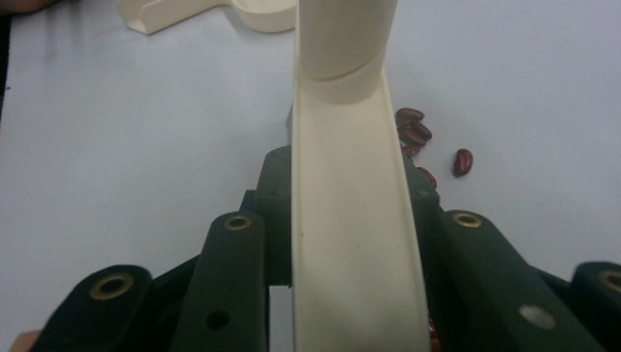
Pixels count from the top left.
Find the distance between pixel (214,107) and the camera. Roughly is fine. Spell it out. twenty-one centimetres
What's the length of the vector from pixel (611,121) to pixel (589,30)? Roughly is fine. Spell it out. eight centimetres
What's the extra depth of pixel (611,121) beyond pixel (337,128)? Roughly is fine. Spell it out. eight centimetres
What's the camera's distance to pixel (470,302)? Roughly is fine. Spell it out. six centimetres
